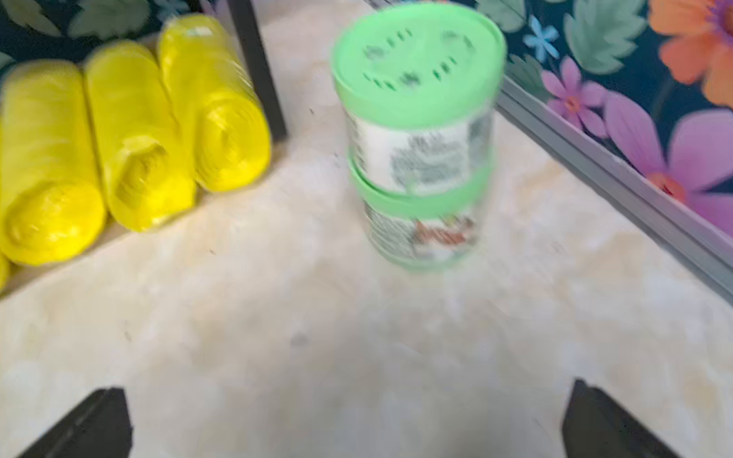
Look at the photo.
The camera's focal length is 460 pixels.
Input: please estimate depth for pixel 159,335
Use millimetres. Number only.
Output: 230
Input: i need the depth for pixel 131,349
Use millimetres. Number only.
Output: 227
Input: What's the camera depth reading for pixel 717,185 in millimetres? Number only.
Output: 284
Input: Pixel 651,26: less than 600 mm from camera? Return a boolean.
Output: true
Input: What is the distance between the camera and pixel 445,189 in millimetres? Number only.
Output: 198
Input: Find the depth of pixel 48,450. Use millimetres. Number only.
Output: 76
